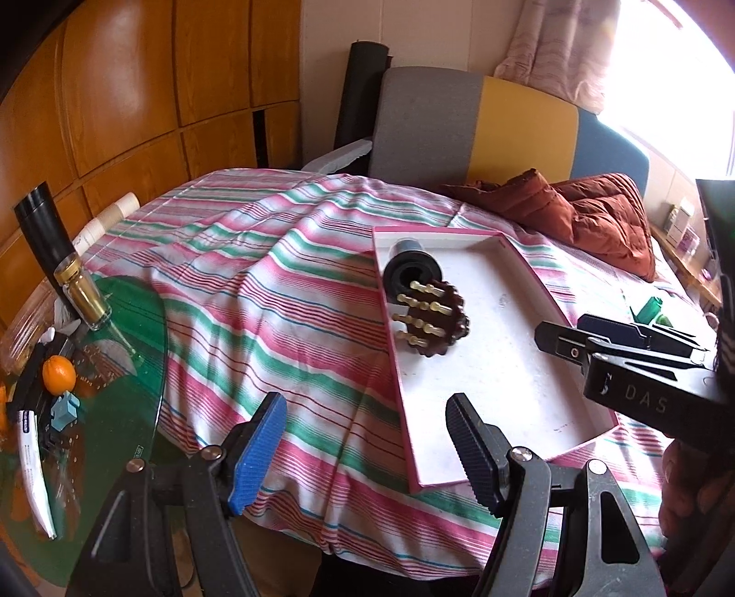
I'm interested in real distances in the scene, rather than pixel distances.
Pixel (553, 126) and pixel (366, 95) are 73.4 cm apart.
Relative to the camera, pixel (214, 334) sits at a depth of 24.9 cm.
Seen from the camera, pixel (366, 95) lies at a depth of 87.5 cm.
